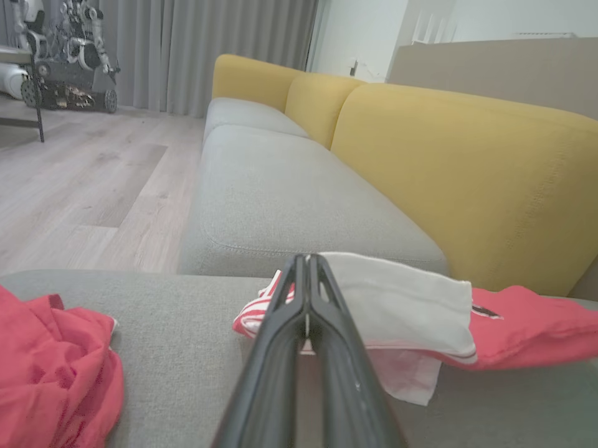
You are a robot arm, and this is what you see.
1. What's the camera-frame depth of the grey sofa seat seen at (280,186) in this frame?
Maybe 0.749 m.
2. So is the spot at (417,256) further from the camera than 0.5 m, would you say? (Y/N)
Y
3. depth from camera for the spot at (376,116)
I'd estimate 1.164 m.
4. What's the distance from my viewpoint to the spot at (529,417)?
0.258 m from the camera.
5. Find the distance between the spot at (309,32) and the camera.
I'd estimate 3.288 m.
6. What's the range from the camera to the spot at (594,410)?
It's about 0.276 m away.
